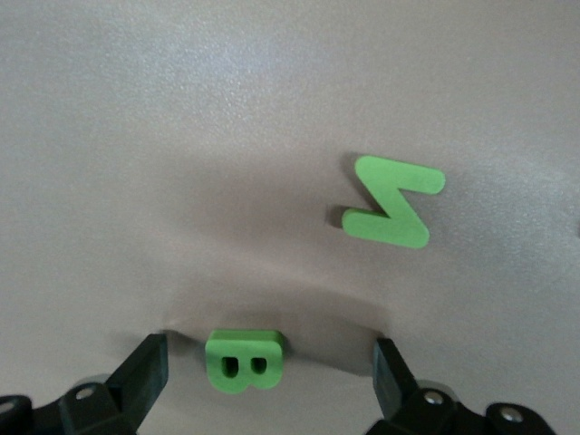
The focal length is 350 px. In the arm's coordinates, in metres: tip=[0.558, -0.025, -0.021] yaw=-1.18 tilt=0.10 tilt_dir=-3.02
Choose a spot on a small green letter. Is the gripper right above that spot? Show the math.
Small green letter: at (242, 358)
Where the gripper would land: (270, 354)
Offset right in the image ≈ -0.009 m
Offset up in the image ≈ 0.011 m
Image right, in the arm's axes = (cos(yaw), sin(yaw)) = (cos(-1.18), sin(-1.18)) = (0.381, -0.925)
Image up, in the arm's axes = (-sin(yaw), cos(yaw)) = (0.925, 0.381)
Move = offset right × image right + offset up × image up = -0.009 × (0.381, -0.925) + 0.011 × (0.925, 0.381) = (0.007, 0.013) m
Target = tip + move = (0.558, -0.025) + (0.007, 0.013) = (0.565, -0.012) m
Length of the move = √(0.007² + 0.013²) = 0.015 m
Lined up (within 0.02 m)? 0.015 < 0.02, so yes
